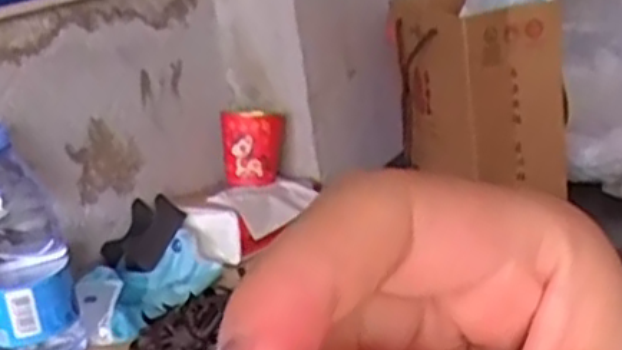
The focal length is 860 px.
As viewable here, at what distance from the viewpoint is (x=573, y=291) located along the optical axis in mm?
135

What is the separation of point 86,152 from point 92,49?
94mm

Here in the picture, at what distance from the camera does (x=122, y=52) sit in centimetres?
81.6

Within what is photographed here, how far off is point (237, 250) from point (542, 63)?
1.094 feet

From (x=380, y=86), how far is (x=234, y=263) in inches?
10.52

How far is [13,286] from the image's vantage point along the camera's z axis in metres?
0.656

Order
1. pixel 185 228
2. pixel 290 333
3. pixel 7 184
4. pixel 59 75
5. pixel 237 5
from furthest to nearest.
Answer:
pixel 237 5 → pixel 185 228 → pixel 59 75 → pixel 7 184 → pixel 290 333

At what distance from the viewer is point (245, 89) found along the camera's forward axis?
951mm

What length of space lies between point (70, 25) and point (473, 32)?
0.354 m

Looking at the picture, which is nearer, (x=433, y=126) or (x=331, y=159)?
(x=433, y=126)

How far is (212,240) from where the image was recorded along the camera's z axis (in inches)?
32.45

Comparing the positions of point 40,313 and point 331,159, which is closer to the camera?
point 40,313

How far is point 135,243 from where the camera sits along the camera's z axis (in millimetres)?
792

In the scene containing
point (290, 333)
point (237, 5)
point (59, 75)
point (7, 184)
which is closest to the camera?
point (290, 333)

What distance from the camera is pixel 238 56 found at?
0.945 m

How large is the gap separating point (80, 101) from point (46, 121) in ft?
0.140

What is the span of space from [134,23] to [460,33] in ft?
1.017

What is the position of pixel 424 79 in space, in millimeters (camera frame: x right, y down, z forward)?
(110, -92, 824)

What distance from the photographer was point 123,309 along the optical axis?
0.729 m

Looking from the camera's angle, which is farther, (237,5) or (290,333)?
(237,5)

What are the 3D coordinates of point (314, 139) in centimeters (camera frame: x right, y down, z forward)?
(0.4, -3.8, 92.6)

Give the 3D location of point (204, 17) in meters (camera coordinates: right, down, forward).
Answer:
(-0.114, -0.167, 0.919)

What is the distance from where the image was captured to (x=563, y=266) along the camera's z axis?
5.29 inches
